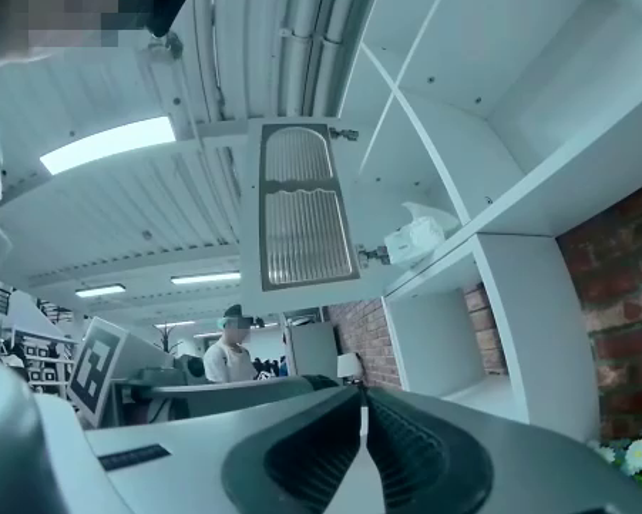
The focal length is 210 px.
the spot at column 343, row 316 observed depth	213 cm
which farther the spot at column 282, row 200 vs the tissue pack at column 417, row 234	The spot at column 282, row 200
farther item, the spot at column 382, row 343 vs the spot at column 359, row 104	The spot at column 382, row 343
